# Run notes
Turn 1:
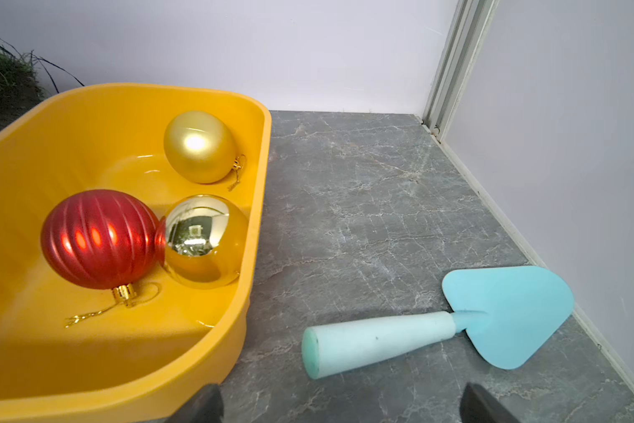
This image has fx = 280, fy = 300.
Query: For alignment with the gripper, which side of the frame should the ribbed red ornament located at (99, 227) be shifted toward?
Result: Right.
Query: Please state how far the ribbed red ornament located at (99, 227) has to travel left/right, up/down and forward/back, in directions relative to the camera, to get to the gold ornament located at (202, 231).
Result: Right: 53 mm / down: 1 mm / forward: 12 mm.
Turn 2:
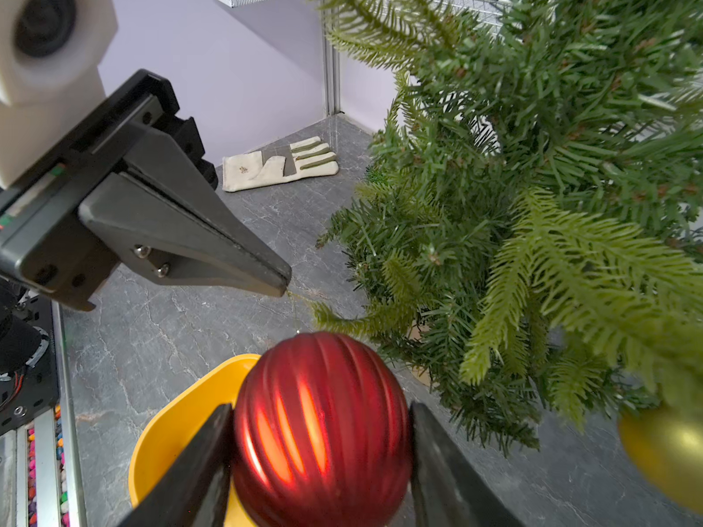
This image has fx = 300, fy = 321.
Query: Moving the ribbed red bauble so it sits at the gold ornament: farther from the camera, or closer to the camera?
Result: Farther.
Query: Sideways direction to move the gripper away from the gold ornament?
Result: Left.
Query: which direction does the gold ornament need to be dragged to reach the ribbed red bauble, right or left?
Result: Left.
